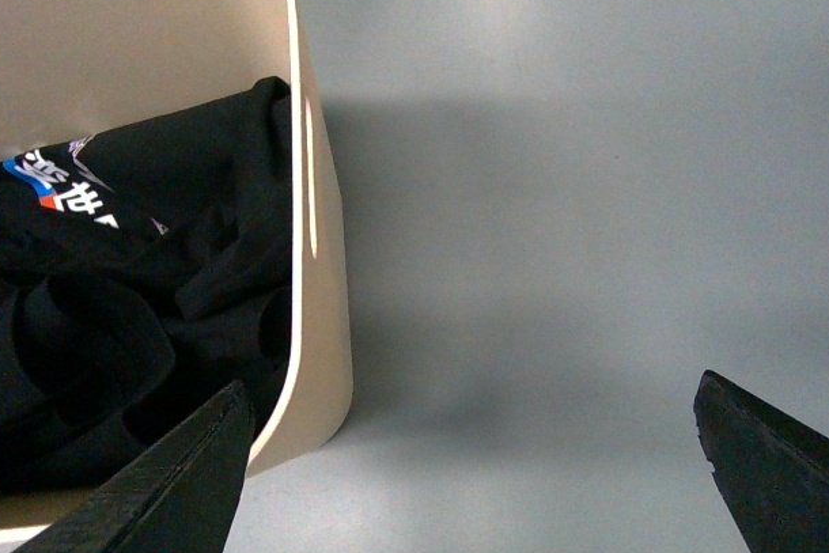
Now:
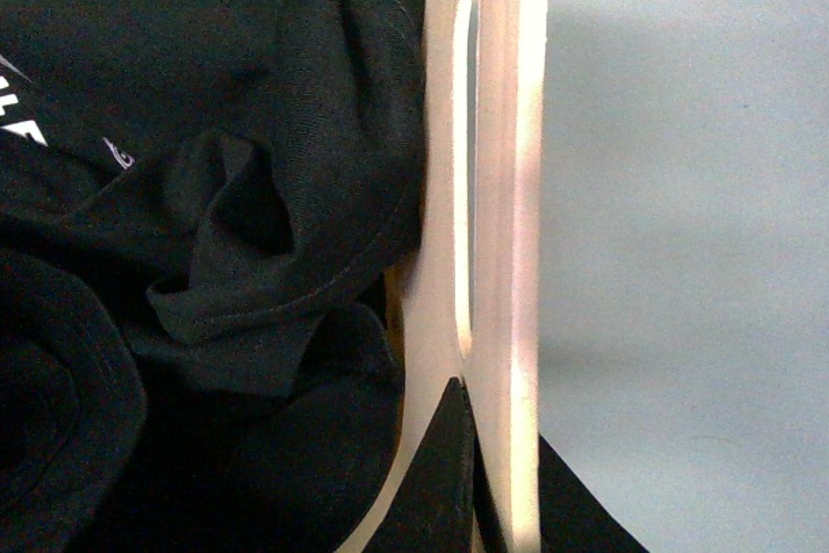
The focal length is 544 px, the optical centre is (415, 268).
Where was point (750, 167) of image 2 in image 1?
[632, 198]
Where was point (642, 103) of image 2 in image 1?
[539, 160]
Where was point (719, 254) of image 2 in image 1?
[613, 266]
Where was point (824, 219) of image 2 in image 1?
[698, 232]
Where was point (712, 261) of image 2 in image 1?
[608, 271]
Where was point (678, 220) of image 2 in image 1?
[576, 243]
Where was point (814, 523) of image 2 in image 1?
hidden
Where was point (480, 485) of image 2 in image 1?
on the gripper
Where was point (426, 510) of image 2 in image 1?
on the gripper
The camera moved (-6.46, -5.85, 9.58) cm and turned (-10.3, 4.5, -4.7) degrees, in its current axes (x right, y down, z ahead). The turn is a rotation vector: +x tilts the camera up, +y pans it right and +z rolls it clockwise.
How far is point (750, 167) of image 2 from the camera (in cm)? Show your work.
Same point in image 1: (632, 198)
Lens distortion: small
With the camera's turn undone = (632, 198) rotated by (10.3, -4.5, 4.7) degrees = (600, 116)
Shift in x = 600 - 750 = -150 px
Pixels from centre = 600 - 415 = 185 px
Depth = (focal length * move right - pixels from centre * move ahead) / shift = (544 * (-6.46) - 185 * 9.58) / (-150) = (-3514.24 - 1772.3) / (-150) = -5286.54 / (-150) = 35.2 cm
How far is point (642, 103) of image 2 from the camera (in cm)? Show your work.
Same point in image 1: (539, 160)
Lens distortion: small
With the camera's turn undone = (539, 160) rotated by (10.3, -4.5, 4.7) degrees = (513, 66)
Shift in x = 513 - 642 = -129 px
Pixels from centre = 513 - 415 = 98 px
Depth = (focal length * move right - pixels from centre * move ahead) / shift = (544 * (-6.46) - 98 * 9.58) / (-129) = (-3514.24 - 938.84) / (-129) = -4453.08 / (-129) = 34.5 cm
